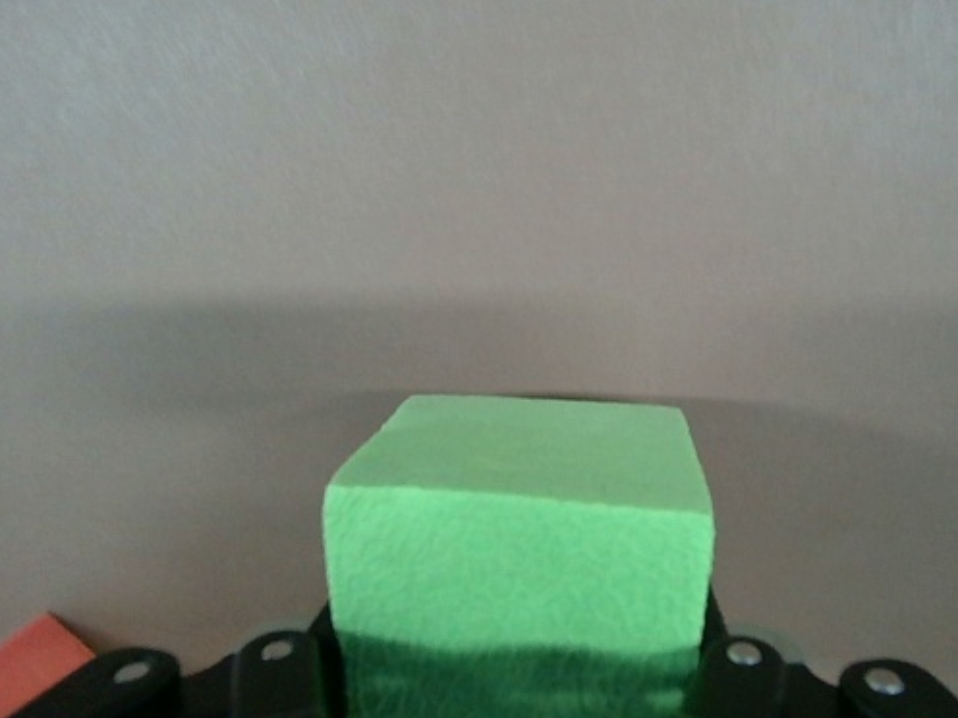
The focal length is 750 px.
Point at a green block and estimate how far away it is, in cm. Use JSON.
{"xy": [520, 545], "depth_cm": 11.6}
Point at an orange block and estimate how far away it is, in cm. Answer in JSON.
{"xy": [39, 653], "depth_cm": 21.5}
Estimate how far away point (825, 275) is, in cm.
18.4
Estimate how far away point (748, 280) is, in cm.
18.5
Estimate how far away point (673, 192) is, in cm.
18.3
